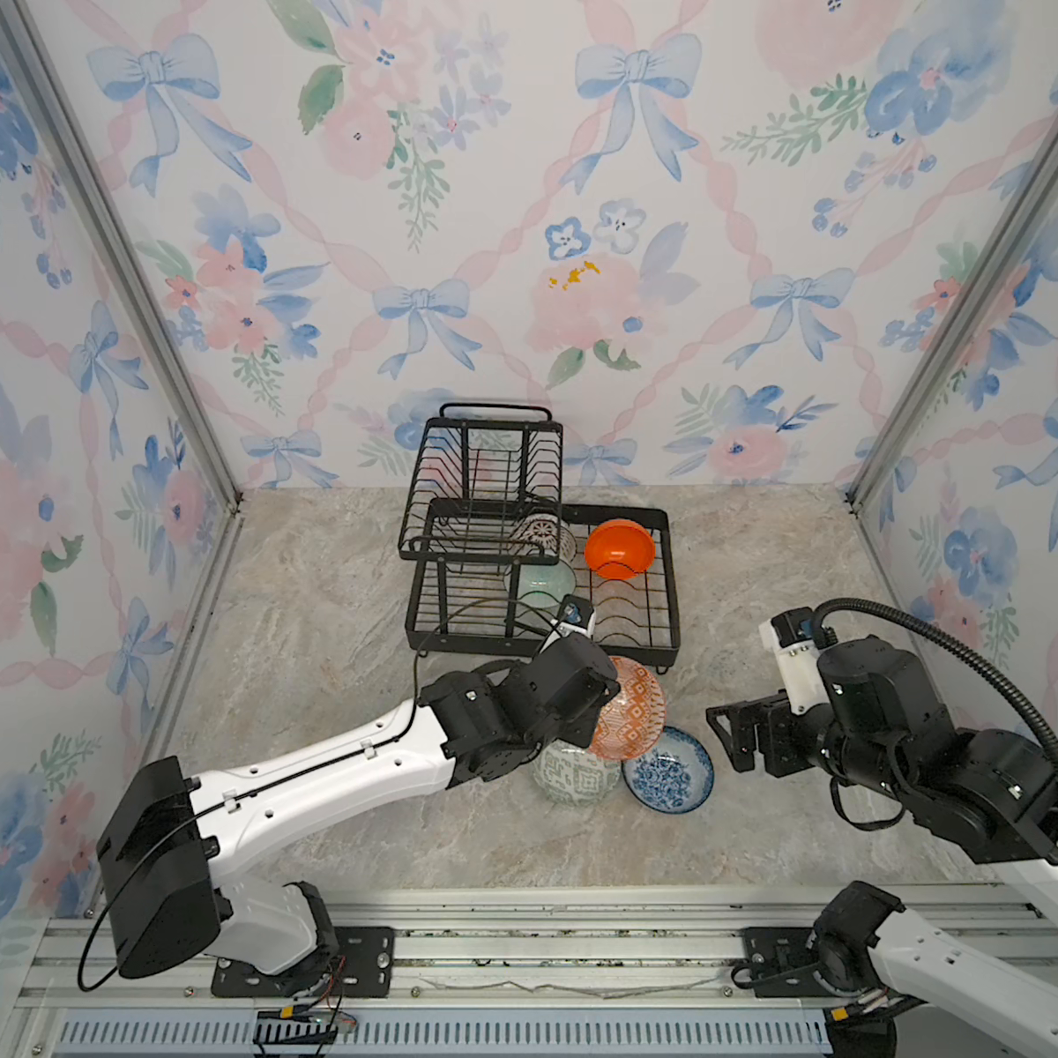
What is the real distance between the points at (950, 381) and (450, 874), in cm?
103.9
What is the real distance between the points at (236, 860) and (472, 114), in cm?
83.8
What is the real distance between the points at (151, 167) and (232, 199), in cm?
9.7
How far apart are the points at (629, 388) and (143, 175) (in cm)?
74.3
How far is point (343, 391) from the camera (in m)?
1.093
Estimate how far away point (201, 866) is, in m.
0.400
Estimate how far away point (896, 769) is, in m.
0.477
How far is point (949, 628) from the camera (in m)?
1.031
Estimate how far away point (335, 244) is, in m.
0.920
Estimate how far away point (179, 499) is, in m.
1.095
